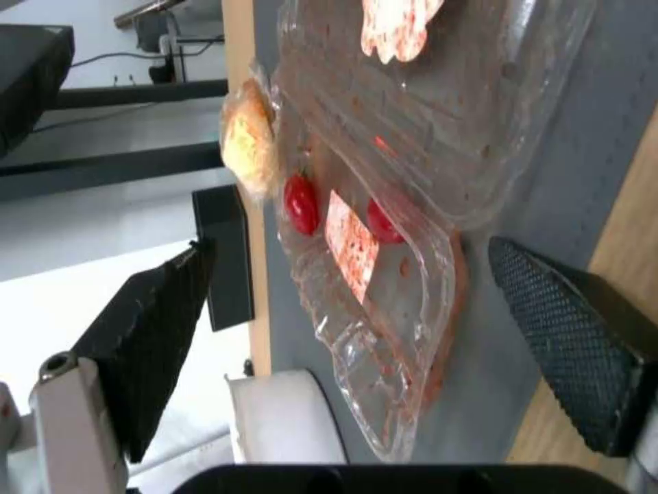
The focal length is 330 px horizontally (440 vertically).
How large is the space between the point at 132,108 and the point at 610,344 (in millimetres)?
1285

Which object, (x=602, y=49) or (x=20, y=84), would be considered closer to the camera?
(x=602, y=49)

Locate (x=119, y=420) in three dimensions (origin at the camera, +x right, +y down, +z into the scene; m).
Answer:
(-0.046, 0.029, 0.072)

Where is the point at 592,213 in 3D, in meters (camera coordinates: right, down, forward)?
(0.074, -0.006, 0.093)

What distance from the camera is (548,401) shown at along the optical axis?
0.373 ft

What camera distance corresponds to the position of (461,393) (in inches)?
6.03

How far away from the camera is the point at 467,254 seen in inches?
5.41

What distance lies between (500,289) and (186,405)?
38.42 inches

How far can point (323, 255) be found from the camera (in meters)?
0.239

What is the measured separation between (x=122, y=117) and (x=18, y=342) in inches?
22.40

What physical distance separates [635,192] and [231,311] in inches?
27.55

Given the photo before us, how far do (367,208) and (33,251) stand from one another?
2.628ft

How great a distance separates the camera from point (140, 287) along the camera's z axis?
88mm

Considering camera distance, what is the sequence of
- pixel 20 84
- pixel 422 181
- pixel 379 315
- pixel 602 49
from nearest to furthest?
1. pixel 602 49
2. pixel 422 181
3. pixel 379 315
4. pixel 20 84

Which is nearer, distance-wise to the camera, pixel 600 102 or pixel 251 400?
pixel 600 102

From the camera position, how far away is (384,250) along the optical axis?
0.180 meters

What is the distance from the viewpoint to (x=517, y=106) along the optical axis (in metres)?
0.109

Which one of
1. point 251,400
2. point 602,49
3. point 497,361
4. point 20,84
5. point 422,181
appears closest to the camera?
point 602,49

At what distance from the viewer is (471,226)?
5.24 inches

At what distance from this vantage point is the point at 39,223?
730 mm

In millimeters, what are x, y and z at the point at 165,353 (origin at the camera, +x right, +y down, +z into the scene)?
(-44, 22, 87)

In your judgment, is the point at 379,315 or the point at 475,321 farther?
the point at 379,315
